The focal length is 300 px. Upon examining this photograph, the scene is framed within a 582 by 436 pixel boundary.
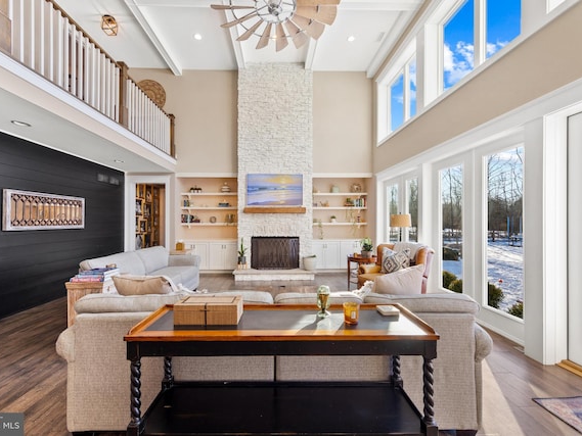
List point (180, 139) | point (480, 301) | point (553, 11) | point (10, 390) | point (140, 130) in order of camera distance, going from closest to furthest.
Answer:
point (10, 390) → point (553, 11) → point (480, 301) → point (140, 130) → point (180, 139)

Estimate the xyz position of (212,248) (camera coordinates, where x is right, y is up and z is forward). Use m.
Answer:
(-1.90, -0.74, 7.24)

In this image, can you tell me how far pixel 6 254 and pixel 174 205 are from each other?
3561 mm

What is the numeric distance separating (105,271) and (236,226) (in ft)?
14.6

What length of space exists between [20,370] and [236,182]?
5.61 metres

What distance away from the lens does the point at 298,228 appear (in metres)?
7.08

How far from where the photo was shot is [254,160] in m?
6.99

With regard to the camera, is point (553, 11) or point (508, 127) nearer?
point (553, 11)

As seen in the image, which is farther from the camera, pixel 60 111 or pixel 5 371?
pixel 60 111

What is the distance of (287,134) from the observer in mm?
7053

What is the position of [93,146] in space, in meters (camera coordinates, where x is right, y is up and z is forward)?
(-2.93, 1.06, 4.40)

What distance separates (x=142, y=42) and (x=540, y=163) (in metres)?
6.94

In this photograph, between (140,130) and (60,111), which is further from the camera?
(140,130)

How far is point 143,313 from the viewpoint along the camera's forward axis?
1.78 m

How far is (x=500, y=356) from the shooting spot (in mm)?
2893

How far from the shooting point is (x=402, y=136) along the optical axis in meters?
5.77

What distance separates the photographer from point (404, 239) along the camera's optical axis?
6163 millimetres

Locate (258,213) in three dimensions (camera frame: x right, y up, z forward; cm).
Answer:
(-77, 9, 703)

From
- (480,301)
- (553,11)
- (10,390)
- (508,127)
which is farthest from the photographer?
(480,301)

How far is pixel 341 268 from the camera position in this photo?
292 inches

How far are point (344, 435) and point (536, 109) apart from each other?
3110mm

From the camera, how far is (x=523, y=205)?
311cm

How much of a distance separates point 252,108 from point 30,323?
18.3 ft
